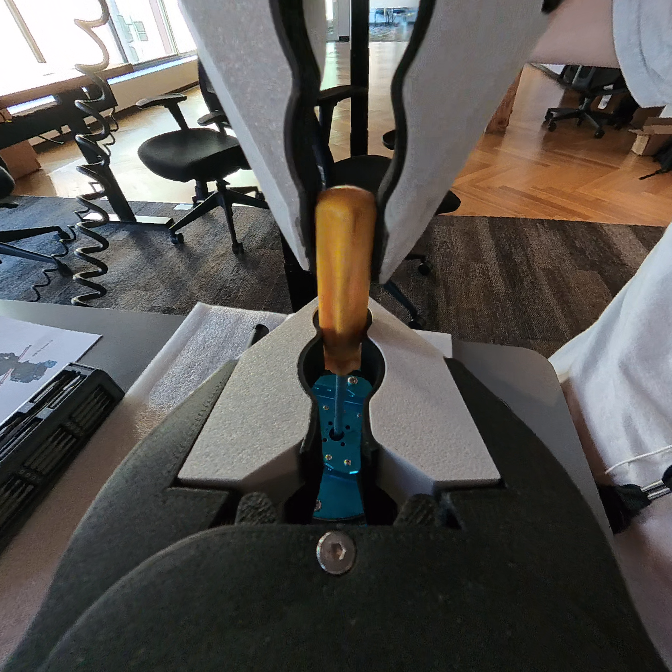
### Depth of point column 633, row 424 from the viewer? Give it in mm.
236 millimeters

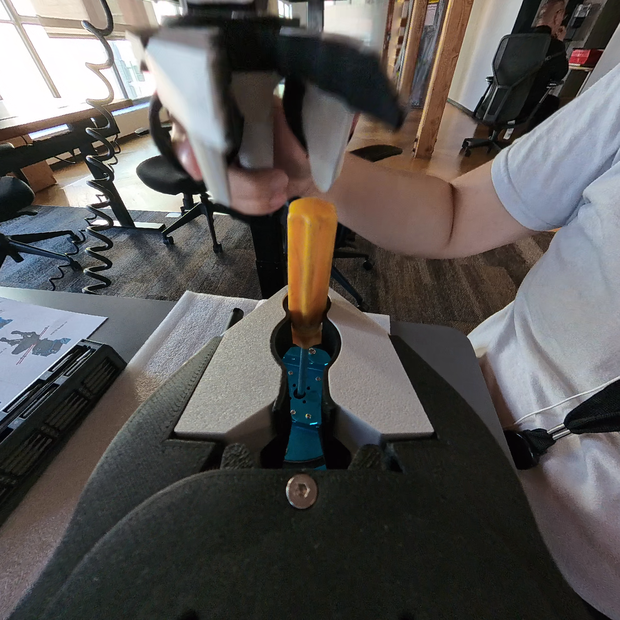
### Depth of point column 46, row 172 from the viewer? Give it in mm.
2555 millimeters

